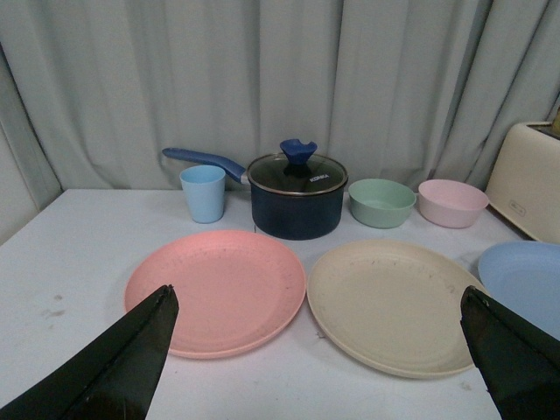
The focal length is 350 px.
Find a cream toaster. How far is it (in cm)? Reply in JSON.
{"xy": [523, 184], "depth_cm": 59.1}
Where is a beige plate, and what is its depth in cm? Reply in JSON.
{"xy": [383, 297], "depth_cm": 45.2}
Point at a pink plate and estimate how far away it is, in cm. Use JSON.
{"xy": [238, 280], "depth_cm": 48.3}
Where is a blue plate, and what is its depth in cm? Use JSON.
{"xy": [518, 270], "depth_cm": 51.3}
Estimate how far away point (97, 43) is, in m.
0.534
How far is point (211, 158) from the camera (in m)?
0.626
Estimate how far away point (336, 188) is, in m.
0.546
